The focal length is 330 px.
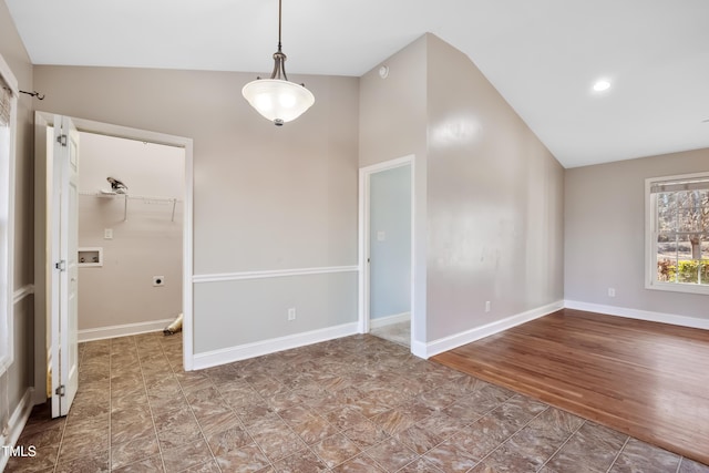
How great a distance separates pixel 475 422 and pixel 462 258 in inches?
71.8

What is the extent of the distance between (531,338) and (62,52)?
512 centimetres

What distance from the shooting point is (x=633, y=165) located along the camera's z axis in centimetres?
492

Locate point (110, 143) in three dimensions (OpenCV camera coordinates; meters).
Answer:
(-2.90, -1.10, 3.92)

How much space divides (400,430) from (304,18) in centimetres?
301

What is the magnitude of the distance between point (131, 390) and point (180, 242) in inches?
85.0

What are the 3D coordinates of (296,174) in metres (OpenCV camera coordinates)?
(-0.62, -0.66, 3.54)

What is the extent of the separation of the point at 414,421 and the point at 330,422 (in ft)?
1.81

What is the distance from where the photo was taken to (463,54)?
3.59 meters

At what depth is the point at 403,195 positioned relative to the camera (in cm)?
457

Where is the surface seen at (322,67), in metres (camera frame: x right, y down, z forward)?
(-0.33, -1.79, 3.49)

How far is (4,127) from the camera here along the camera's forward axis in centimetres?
177

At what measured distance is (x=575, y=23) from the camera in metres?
2.99

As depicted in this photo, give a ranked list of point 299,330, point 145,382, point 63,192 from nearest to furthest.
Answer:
point 63,192, point 145,382, point 299,330

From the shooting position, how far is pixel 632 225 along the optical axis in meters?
4.91

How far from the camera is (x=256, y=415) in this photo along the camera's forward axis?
2.24 metres

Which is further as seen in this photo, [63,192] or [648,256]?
[648,256]

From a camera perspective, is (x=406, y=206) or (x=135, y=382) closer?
(x=135, y=382)

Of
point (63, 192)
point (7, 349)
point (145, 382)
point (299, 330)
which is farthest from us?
point (299, 330)

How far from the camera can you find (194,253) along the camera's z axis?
297 centimetres

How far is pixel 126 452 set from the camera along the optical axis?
187cm

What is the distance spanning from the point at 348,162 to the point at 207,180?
1.60m

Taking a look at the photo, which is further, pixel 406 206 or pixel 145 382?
pixel 406 206
